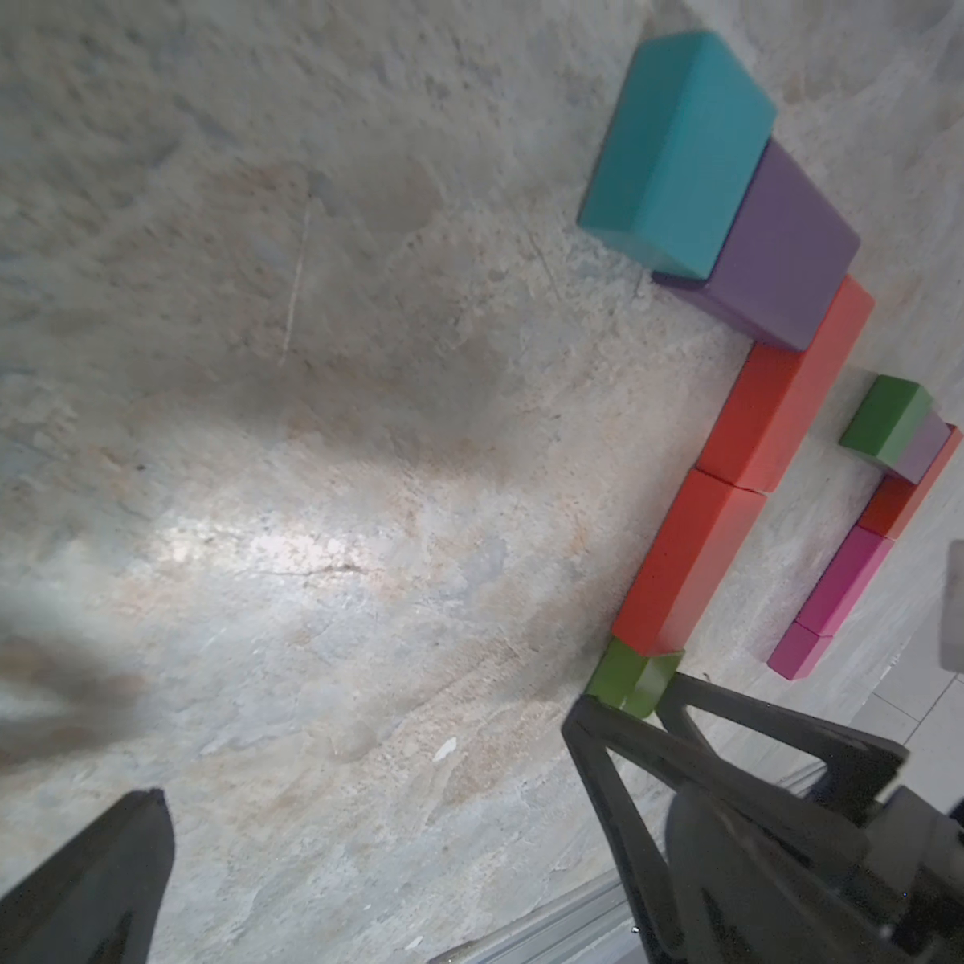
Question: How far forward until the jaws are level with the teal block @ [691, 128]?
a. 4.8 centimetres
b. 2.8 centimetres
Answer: a.

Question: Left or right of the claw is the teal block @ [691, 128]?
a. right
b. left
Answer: a.

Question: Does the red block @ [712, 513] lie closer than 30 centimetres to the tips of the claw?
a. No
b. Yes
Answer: b.

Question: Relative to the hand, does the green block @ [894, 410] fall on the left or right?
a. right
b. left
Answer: a.

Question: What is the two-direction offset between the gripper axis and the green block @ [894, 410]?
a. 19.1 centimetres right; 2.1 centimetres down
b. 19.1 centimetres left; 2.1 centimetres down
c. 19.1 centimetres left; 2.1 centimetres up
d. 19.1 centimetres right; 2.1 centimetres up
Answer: d.

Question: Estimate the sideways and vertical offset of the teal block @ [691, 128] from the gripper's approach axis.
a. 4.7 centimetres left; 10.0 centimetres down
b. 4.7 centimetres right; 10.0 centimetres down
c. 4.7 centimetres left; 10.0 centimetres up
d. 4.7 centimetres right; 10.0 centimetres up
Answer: d.

